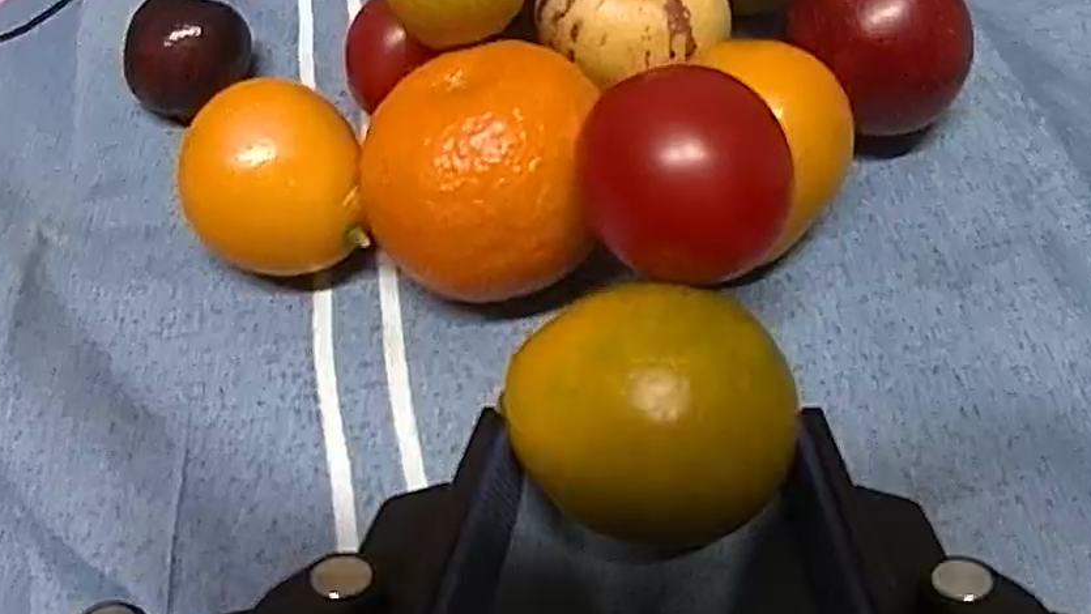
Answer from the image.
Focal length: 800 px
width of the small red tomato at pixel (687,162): 3 centimetres
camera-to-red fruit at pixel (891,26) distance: 15 centimetres
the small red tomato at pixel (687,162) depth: 11 centimetres
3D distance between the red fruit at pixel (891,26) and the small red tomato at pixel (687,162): 7 centimetres
